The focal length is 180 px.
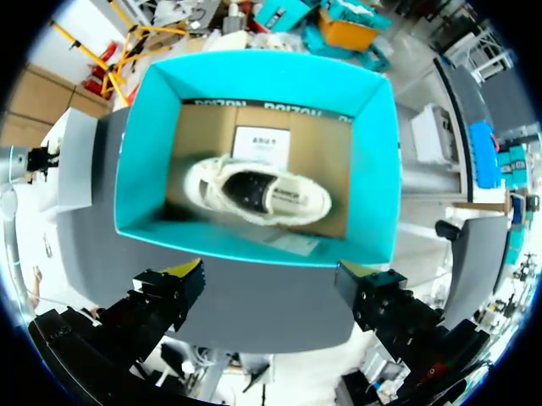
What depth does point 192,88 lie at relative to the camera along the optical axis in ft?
0.912

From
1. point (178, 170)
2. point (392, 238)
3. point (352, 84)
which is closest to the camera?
point (392, 238)

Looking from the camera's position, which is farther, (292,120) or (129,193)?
(292,120)

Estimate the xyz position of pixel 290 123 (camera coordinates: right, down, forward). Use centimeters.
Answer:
(3.8, -15.6, 34.3)

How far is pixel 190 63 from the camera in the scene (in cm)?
21.1

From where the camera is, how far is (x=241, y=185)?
0.931 ft

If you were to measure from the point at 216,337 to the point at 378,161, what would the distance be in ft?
1.753

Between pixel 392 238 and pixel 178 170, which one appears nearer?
pixel 392 238

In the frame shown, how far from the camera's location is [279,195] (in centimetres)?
30.9

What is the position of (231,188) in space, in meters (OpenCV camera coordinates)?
(-0.064, -0.020, 0.283)

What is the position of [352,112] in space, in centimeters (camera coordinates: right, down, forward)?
(16.4, -17.9, 30.6)

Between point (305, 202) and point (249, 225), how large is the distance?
11.6 centimetres

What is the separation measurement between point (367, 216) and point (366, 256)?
79 millimetres

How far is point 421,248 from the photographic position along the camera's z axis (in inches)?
14.19

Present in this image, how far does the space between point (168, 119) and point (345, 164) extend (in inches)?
14.83

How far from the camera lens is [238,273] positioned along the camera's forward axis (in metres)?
0.347

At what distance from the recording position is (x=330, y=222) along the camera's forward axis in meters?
0.340

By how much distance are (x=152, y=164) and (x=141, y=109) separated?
106mm

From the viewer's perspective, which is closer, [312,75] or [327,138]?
[312,75]

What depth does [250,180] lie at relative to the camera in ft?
0.930

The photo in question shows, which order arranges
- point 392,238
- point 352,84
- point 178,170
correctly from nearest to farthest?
point 392,238
point 352,84
point 178,170

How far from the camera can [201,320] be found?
34.7 cm

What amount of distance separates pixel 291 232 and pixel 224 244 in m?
0.146
